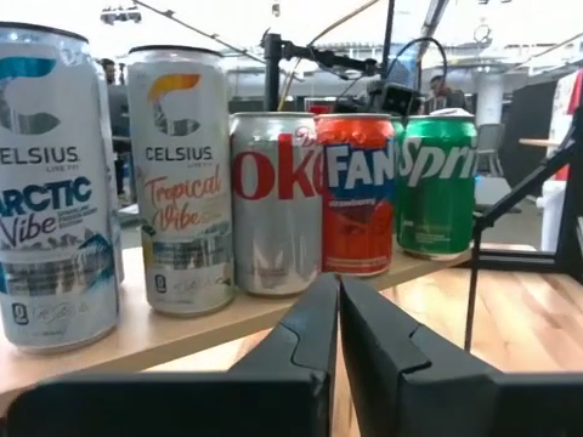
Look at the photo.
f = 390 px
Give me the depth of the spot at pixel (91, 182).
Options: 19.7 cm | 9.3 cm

19.7 cm

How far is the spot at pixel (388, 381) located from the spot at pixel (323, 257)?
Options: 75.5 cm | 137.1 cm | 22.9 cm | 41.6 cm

22.9 cm

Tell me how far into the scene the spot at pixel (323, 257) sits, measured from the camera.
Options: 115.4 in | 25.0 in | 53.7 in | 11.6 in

11.6 in

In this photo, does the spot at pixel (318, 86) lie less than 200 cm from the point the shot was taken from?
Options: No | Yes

No

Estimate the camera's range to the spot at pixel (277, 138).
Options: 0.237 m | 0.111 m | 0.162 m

0.237 m

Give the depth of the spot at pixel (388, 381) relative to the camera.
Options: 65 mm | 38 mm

65 mm

